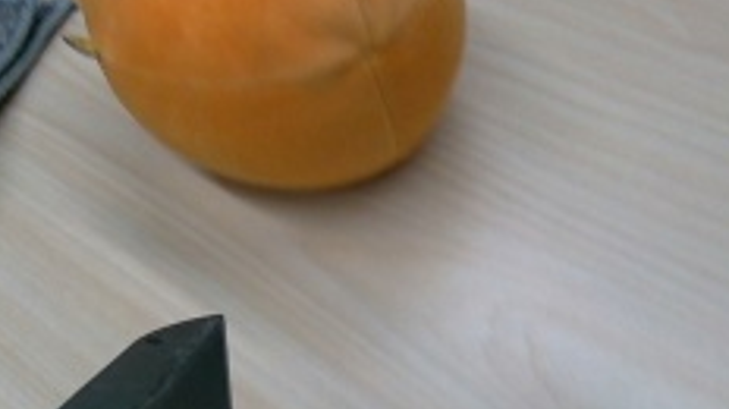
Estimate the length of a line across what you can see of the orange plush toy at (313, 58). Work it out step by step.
Actual span: about 11.5 cm
Endpoints: (98, 58), (460, 58)
Span in the image = 460 - 98 = 362 px
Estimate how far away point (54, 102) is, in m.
0.300
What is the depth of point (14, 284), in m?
0.251
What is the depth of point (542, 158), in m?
0.265
